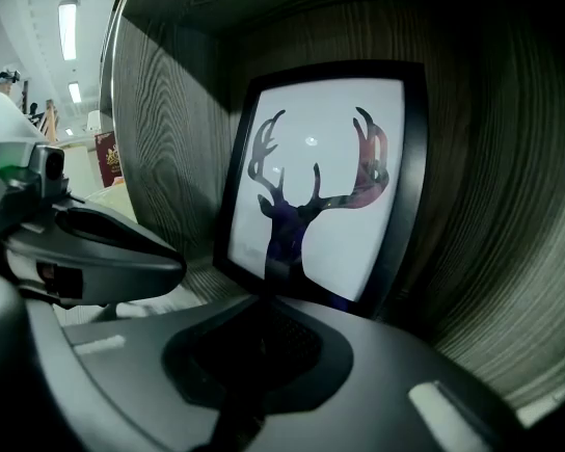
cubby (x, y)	(166, 135)
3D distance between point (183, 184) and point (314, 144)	13.8 cm
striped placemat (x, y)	Not in this picture
